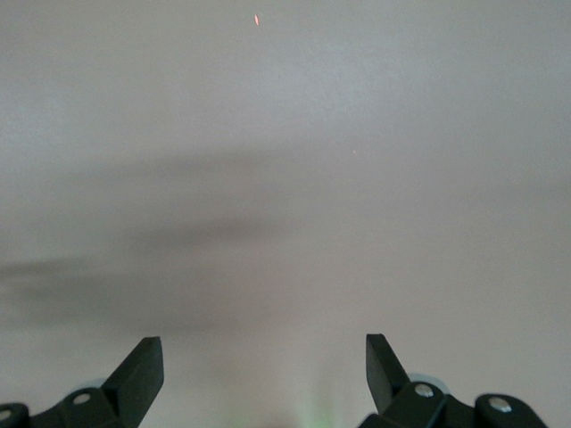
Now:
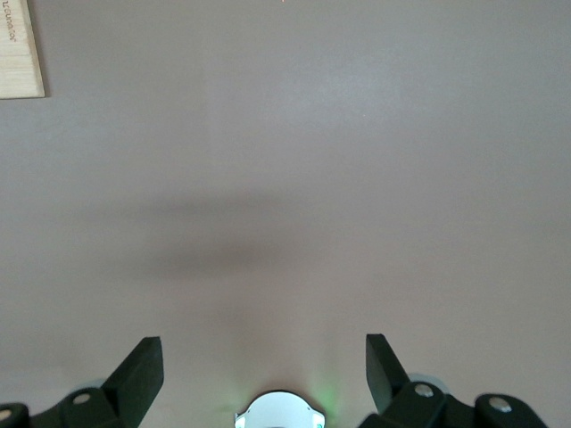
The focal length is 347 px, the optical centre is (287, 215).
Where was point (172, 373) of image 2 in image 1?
out of view
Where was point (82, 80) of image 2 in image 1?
[23, 122]
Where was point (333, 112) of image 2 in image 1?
[318, 150]
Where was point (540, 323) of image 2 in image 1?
[542, 359]
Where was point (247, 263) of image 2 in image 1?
[229, 315]
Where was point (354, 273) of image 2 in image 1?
[346, 319]
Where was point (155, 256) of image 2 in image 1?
[126, 312]
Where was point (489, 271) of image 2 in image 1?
[490, 311]
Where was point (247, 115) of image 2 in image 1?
[220, 156]
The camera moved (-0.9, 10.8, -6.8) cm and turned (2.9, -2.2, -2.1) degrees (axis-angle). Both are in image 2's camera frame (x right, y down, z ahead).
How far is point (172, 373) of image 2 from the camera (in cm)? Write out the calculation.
In image 1: out of view, so can't triangulate
Estimated depth ≈ 71.6 cm
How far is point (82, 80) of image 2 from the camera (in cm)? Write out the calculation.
In image 1: (23, 122)
Lens distortion: small
Without the rotation = (23, 122) rotated by (-2.9, 2.2, 2.1) degrees = (50, 134)
Parallax in y = 134 - 80 = 54 px
Pixels from centre = 134 - 215 = -81 px
Depth = (focal length * move down - pixels from centre * move ahead) / parallax = (347 * 10.8 - (-81) * (-6.8)) / 54 = (3747.6 - 550.8) / 54 = 3196.8 / 54 = 59.2 cm
